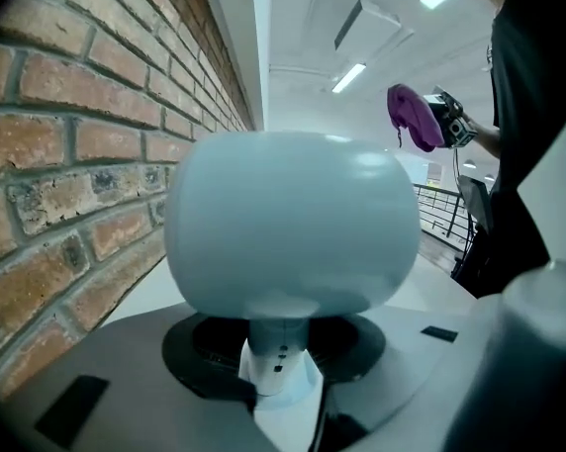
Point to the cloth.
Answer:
(412,117)

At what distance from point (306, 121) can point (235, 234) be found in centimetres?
414.0

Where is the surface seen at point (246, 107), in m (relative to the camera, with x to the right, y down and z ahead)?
(-0.278, -0.971, 0.994)

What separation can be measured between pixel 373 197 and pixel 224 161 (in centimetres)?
4.6

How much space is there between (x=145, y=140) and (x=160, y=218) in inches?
5.56

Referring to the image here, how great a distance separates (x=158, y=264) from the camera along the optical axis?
219 millimetres

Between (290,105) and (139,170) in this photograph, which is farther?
(290,105)

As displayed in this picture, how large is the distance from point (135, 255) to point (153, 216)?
78mm

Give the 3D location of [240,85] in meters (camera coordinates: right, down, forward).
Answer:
(-0.233, -0.836, 0.658)

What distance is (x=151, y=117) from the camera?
0.160 m

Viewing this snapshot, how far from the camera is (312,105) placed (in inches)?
113.68

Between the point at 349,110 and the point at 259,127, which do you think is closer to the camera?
the point at 259,127

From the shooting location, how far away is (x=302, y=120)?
3.204 m

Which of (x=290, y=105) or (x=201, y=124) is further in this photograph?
(x=290, y=105)

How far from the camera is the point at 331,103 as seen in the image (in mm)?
2783

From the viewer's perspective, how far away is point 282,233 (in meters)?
0.040

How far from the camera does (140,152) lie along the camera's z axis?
156 millimetres

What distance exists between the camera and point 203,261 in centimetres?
4.0
